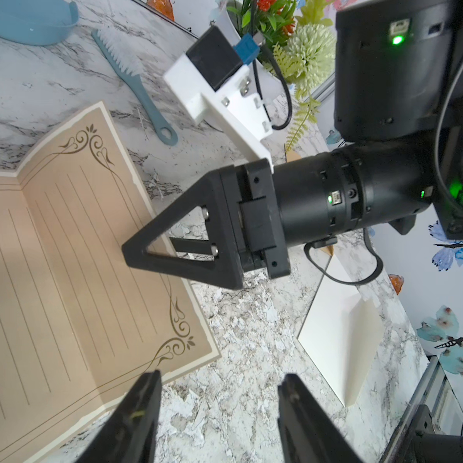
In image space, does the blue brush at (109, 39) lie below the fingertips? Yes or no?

No.

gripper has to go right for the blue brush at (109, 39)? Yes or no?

No.

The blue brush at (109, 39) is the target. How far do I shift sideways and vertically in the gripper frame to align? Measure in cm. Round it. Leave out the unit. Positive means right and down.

(-14, -15)

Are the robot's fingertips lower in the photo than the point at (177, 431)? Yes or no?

No.

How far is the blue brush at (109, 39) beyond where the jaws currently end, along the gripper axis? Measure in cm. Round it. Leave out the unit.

33

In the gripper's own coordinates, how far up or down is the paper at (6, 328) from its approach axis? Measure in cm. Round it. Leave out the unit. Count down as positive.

4

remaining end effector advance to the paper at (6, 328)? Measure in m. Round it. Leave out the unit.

0.06

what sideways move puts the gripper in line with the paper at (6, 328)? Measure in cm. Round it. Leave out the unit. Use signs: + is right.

-14

